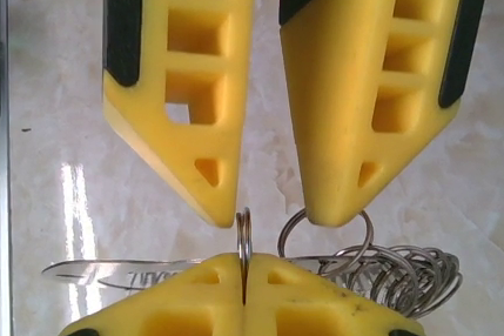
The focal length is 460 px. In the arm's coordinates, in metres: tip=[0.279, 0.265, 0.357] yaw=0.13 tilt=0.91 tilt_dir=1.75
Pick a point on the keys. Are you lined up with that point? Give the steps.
Keys: at (136, 270)
Going straight down, the gripper lands at: (266, 321)
Gap right in the picture ≈ -0.117 m
Gap up in the picture ≈ 0.041 m
Picture right, in the arm's axes = (cos(yaw), sin(yaw)) = (cos(0.13), sin(0.13)) = (0.992, 0.130)
Picture up, in the arm's axes = (-sin(yaw), cos(yaw)) = (-0.130, 0.992)
Move = gap right × picture right + gap up × picture up = -0.117 × (0.992, 0.130) + 0.041 × (-0.130, 0.992) = (-0.121, 0.025) m
Goal = tip + move = (0.279, 0.265) + (-0.121, 0.025) = (0.158, 0.290) m
Length of the move = √((-0.121)² + 0.025²) = 0.124 m
Lined up (within 0.02 m)? 0.124 ≥ 0.02, so no
